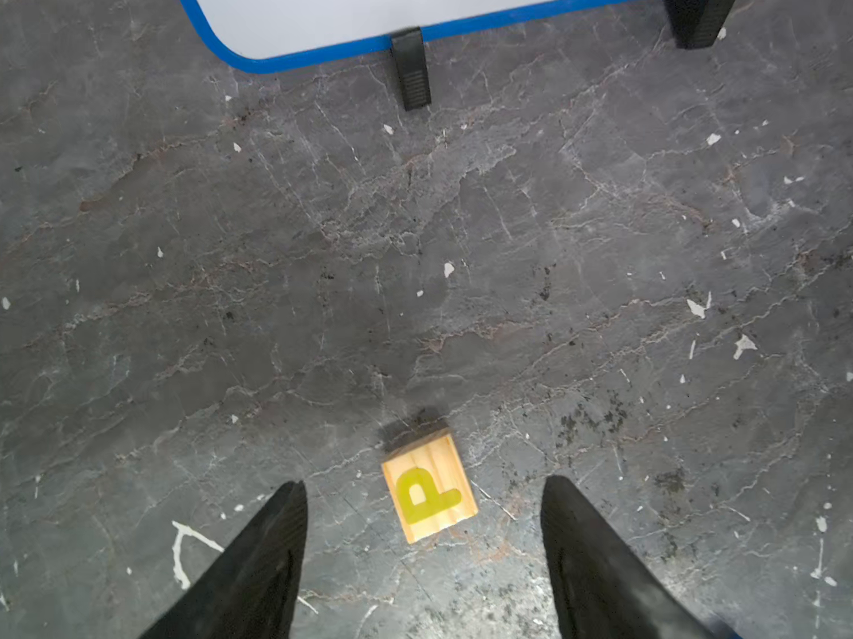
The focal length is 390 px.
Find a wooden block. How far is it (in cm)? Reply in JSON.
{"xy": [423, 469], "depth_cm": 15.0}
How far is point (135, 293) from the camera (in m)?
0.17
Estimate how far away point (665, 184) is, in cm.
17.7
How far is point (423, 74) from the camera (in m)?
0.17
